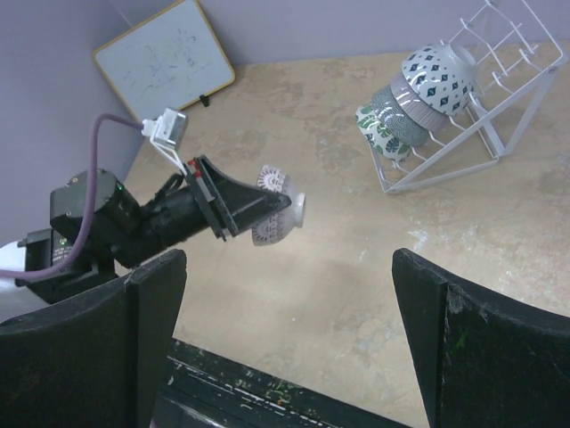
How far does pixel x=137, y=231 lie from the point of view of this shot?
It's roughly 37.1cm from the lens.
Along the viewing direction, how far away is pixel x=264, y=351?
About 60.5cm.
What's the distance to pixel x=238, y=41 from the camera position?
That's 88.3cm.
For the log: distance between pixel x=313, y=220 and pixel x=238, y=41?
It's about 53.1cm.
